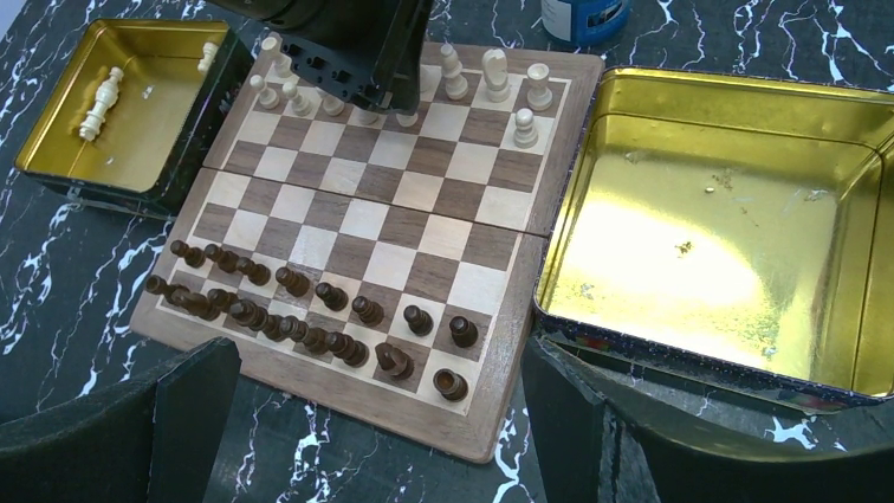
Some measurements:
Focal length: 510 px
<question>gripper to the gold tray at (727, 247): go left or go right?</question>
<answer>Right</answer>
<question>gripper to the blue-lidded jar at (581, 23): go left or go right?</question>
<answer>Right</answer>
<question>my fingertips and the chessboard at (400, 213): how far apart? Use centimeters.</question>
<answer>22.0 centimeters</answer>
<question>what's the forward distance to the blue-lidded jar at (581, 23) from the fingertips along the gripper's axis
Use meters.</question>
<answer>0.301 meters</answer>
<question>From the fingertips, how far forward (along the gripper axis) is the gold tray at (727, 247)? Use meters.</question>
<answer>0.135 meters</answer>
